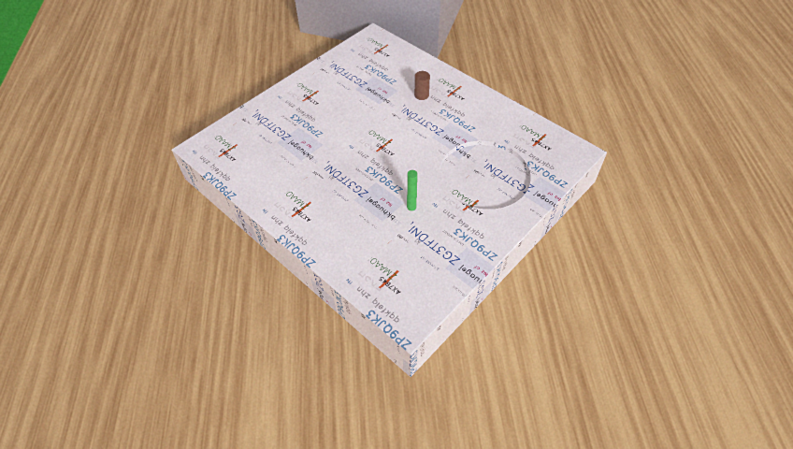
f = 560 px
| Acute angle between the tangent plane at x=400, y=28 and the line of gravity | 0° |
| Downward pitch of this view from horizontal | 53° |
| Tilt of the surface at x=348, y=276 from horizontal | 0° |
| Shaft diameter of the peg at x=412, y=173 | 5 millimetres |
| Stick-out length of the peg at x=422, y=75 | 14 millimetres |
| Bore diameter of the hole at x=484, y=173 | 46 millimetres |
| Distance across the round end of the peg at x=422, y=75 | 8 millimetres |
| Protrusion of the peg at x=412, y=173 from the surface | 24 millimetres |
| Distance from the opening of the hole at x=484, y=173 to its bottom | 3 millimetres |
